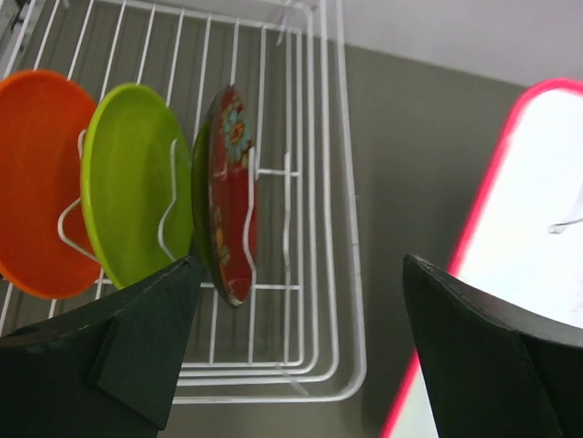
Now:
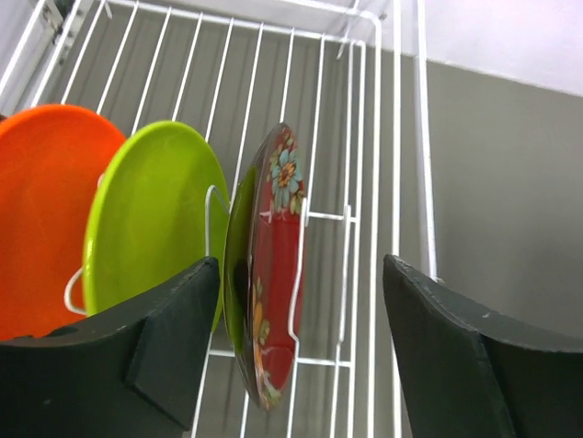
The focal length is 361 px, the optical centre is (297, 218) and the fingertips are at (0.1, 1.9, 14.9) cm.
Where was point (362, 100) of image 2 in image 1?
[300, 80]
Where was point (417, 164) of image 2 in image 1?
[340, 130]
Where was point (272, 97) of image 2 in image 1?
[222, 77]
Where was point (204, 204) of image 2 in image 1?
[170, 154]
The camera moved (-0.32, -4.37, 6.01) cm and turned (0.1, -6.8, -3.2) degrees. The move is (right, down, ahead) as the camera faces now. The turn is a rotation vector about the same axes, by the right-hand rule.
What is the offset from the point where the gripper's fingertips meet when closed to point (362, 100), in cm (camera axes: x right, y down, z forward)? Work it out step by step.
In image 1: (300, 80)
Lens distortion: small, but the parallax is too slight for a reliable depth
Estimated depth ≈ 34.6 cm
Right of the camera = (x − centre x) × depth / focal length = (362 − 297) × 34.6 / 361 = 6.2 cm
Down from the camera = (y − centre y) × depth / focal length = (100 − 218) × 34.6 / 361 = -11.3 cm
From the fingertips = (right, down, depth) − fingertips = (6.2, -11.3, 34.6) − (0.1, 1.9, 14.9) = (6.1, -13.2, 19.7) cm
Between the fingers? no
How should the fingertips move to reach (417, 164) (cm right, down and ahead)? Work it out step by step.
In image 1: (340, 130)
Lens distortion: small
Corrected for the turn = (340, 130) rotated by (-0.1, 6.8, 3.2) degrees = (389, 133)
Parallax in y = 133 − 164 = -31 px
Pixels from centre = 133 − 218 = -85 px
Depth = (focal length × move down − pixels from centre × move ahead) / parallax = (361 × (-4.37) − (-85) × 6.01) / (-31) = (-1577.57 − (-510.85)) / (-31) = -1066.72 / (-31) = 34.4 cm
Right of the camera = (x − centre x) × depth / focal length = (417 − 297) × 34.4 / 361 = 11.4 cm
Down from the camera = (y − centre y) × depth / focal length = (164 − 218) × 34.4 / 361 = -5.1 cm
From the fingertips = (right, down, depth) − fingertips = (11.4, -5.1, 34.4) − (0.1, 1.9, 14.9) = (11.3, -7.0, 19.5) cm
Between the fingers? no
